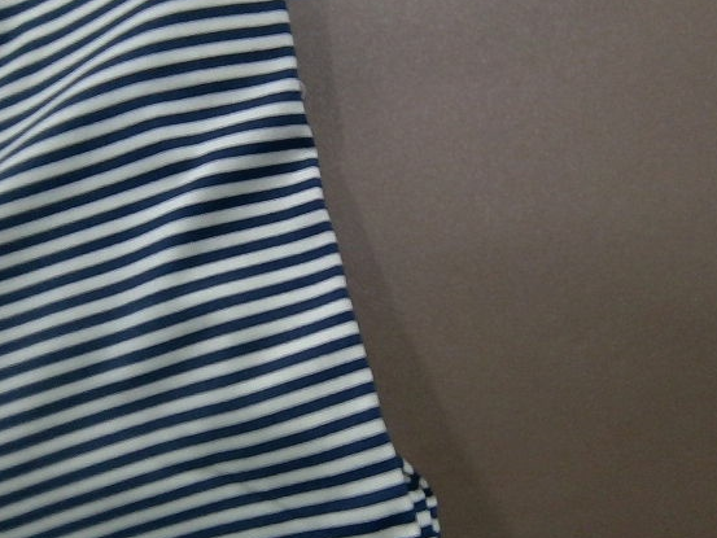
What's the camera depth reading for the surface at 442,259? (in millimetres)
164

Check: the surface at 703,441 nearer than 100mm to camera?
Nope.

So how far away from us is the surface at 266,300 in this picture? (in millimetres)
157

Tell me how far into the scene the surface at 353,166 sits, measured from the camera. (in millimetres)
167

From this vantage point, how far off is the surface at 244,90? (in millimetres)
162

